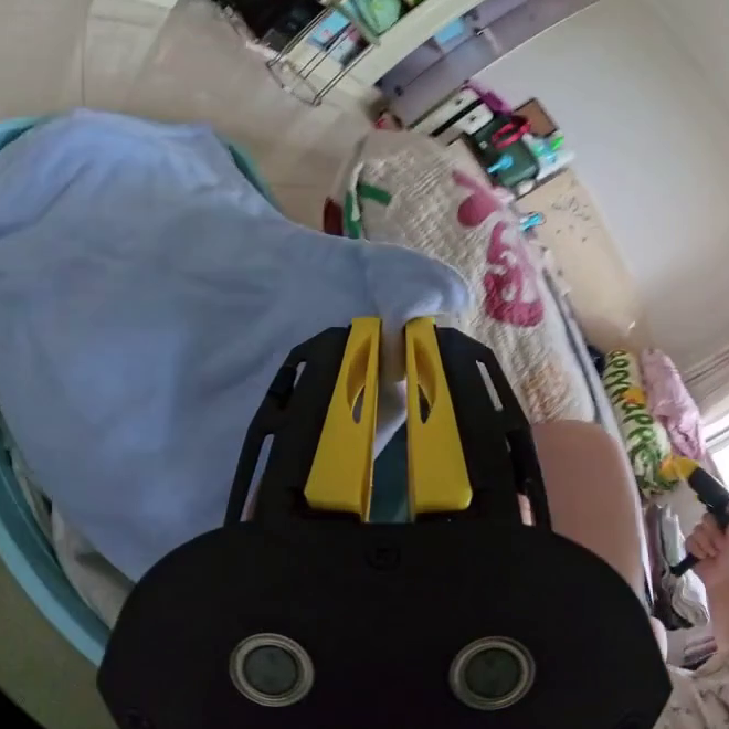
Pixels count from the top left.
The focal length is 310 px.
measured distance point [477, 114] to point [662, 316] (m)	3.36
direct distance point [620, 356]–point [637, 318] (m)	0.77
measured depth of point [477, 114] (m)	2.36
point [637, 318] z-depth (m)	2.90
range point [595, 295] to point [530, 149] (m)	1.90
